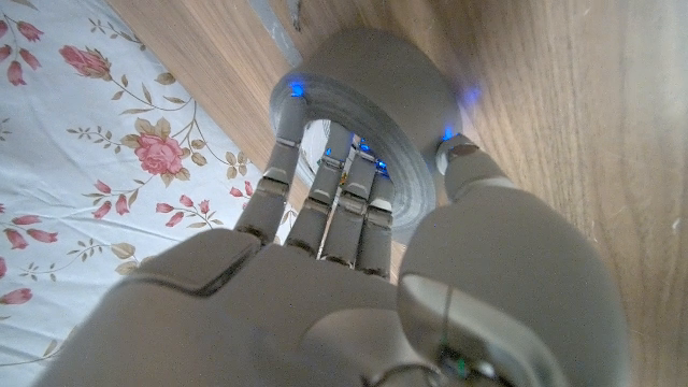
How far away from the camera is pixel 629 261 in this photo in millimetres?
117

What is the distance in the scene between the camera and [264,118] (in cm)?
19.1

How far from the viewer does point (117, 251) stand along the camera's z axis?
0.331 meters

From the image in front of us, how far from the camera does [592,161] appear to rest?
0.096 metres

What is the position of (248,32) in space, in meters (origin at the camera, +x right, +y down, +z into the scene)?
(-0.059, -0.092, 0.141)

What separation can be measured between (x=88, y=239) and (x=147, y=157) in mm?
122

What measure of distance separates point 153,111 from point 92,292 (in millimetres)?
234

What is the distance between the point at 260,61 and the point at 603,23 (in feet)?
0.518

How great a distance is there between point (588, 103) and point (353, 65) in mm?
86

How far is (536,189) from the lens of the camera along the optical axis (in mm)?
115

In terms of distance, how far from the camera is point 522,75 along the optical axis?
0.089 m

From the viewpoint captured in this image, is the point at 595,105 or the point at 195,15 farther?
the point at 195,15

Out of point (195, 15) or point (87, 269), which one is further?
point (87, 269)

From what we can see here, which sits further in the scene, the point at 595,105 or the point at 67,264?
the point at 67,264

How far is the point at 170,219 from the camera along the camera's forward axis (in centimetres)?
37.2

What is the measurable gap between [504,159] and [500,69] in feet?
0.130

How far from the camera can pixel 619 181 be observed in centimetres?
9.6

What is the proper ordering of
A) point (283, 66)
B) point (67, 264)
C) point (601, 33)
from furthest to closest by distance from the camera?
point (67, 264), point (283, 66), point (601, 33)

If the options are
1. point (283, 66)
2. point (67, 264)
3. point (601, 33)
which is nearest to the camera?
point (601, 33)

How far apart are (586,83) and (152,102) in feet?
1.246

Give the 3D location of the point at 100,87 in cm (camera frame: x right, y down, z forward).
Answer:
(-33.8, -14.4, 32.6)

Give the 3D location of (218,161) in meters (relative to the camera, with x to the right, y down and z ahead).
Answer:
(-0.164, -0.047, 0.302)

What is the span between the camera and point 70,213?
305 mm
